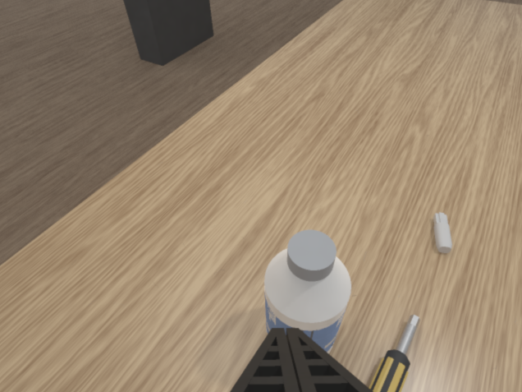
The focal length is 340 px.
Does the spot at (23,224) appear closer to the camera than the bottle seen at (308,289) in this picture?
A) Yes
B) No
B
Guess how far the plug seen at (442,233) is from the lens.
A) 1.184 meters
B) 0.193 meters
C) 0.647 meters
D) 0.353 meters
D
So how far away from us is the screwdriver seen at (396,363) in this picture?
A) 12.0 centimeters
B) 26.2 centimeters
B
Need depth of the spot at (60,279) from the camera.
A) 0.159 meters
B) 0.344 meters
B
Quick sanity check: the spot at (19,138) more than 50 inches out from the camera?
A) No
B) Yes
B
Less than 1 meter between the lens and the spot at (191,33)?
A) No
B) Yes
A
